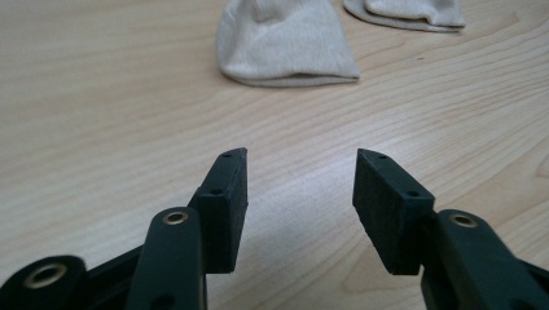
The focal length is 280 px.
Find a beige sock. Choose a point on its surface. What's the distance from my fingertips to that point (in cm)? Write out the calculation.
Where the fingertips would meet: at (298, 173), depth ≈ 11.4 cm
Beige sock: at (282, 48), depth ≈ 19.4 cm
Forward = object depth - fingertip depth = 19.4 - 11.4 = 8.0 cm
Right of the fingertips ≈ -0.4 cm
Down from the fingertips ≈ -8.1 cm
Total distance = sqrt(forward^2 + right^2 + down^2) = sqrt(8.0^2 + (-0.4)^2 + (-8.1)^2) = 11.4 cm
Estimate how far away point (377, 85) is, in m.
0.187
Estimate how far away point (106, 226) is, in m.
0.120
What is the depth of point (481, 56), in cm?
21.7
